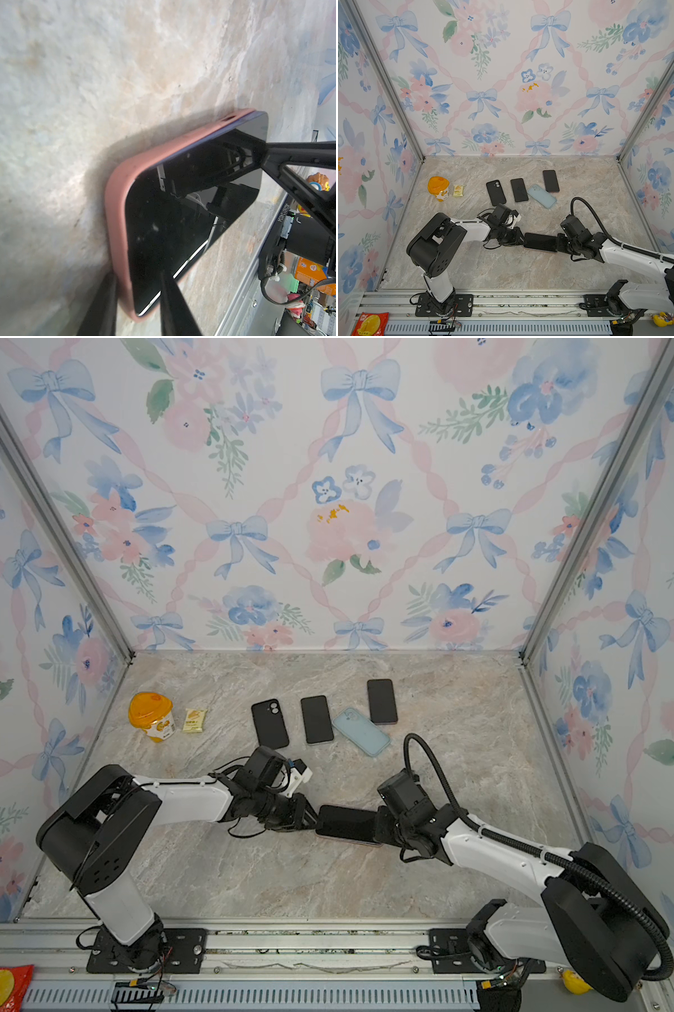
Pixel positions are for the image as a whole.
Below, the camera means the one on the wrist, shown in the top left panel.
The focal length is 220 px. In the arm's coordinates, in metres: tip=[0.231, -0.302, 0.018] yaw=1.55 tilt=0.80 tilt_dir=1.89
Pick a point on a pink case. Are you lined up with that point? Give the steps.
Pink case: at (118, 201)
Where the gripper would land, going straight down: (136, 283)
Error right in the picture ≈ -0.010 m
Error up in the picture ≈ 0.039 m
Picture right, in the arm's axes = (cos(yaw), sin(yaw)) = (cos(1.55), sin(1.55)) = (0.021, 1.000)
Picture up, in the arm's axes = (-sin(yaw), cos(yaw)) = (-1.000, 0.021)
Move = error right · picture right + error up · picture up = -0.010 · (0.021, 1.000) + 0.039 · (-1.000, 0.021) = (-0.039, -0.009) m
Target = tip + move = (0.231, -0.302) + (-0.039, -0.009) = (0.192, -0.311) m
Distance to move = √((-0.039)² + (-0.009)²) = 0.040 m
Lined up (within 0.02 m)? 0.040 ≥ 0.02, so no
